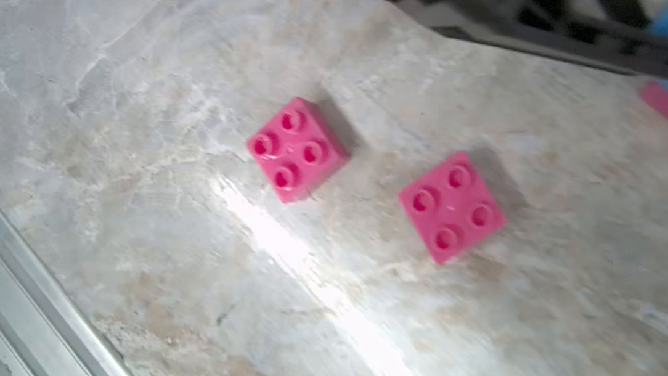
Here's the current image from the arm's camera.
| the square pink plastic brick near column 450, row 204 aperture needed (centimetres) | 3.1 |
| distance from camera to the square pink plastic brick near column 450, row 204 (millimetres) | 163 |
